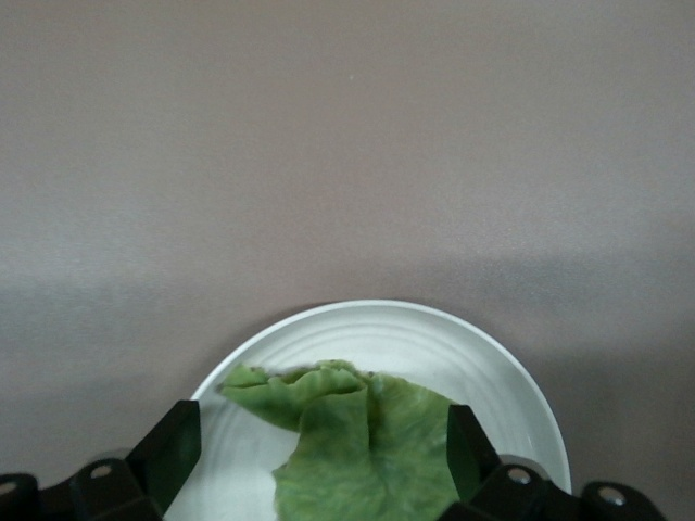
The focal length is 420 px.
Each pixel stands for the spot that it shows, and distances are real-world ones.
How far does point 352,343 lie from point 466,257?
7.8cm

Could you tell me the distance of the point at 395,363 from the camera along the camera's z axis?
0.216 m

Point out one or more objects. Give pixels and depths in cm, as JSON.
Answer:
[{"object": "beige plate", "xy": [380, 326], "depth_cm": 21.0}, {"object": "green lettuce", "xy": [358, 445], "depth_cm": 20.4}]

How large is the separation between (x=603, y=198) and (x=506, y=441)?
147 mm

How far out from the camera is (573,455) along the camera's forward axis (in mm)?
234

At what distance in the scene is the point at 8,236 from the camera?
20.9 cm

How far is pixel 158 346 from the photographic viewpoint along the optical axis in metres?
0.215

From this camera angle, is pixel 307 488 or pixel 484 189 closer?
pixel 307 488

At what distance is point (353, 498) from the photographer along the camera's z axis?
0.208m

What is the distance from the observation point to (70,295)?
0.693 feet

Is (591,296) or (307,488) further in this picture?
(591,296)

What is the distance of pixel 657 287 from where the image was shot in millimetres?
242

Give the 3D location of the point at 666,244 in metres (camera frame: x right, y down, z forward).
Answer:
(0.184, -0.012, 0.243)

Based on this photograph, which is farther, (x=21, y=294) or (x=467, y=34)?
(x=467, y=34)

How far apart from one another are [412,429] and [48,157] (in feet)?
0.755

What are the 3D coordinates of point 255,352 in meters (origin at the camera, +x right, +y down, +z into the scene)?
(-0.045, 0.041, 0.200)

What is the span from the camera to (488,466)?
114mm

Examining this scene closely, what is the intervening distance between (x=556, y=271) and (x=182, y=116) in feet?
0.721
